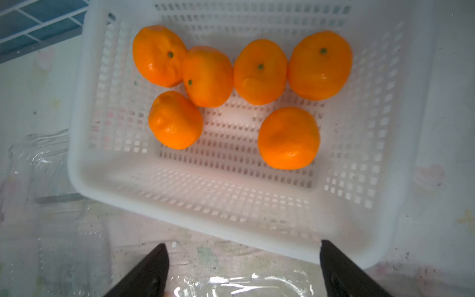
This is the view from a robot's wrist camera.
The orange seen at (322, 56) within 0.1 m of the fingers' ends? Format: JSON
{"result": false}
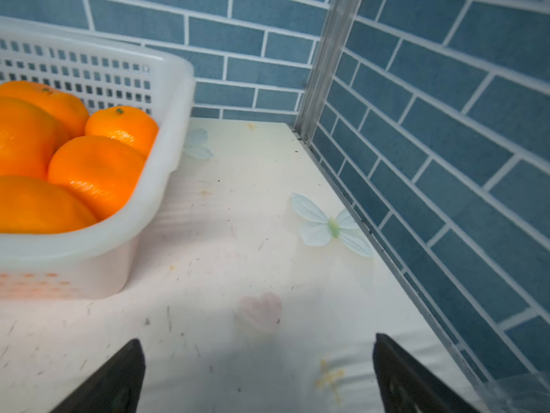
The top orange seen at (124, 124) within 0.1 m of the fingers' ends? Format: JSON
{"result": false}
